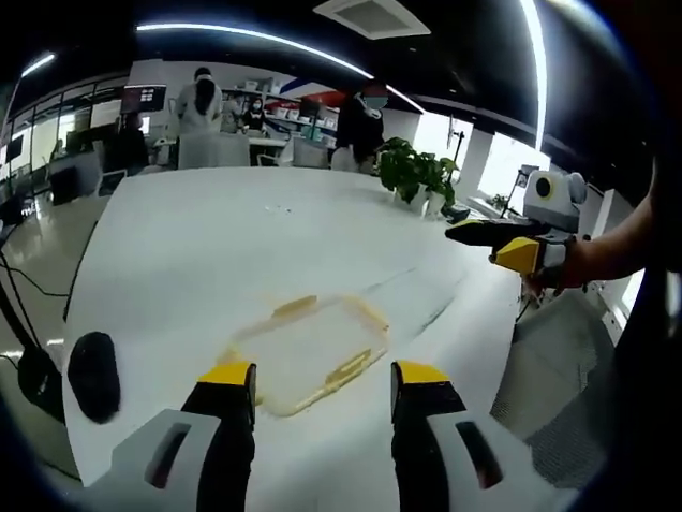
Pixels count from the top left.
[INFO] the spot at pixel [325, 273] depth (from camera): 15 inches
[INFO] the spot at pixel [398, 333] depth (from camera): 12 inches
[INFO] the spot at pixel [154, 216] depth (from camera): 15 inches
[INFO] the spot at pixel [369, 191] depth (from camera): 41 inches
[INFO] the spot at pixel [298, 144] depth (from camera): 102 inches
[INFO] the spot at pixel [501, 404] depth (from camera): 8 inches
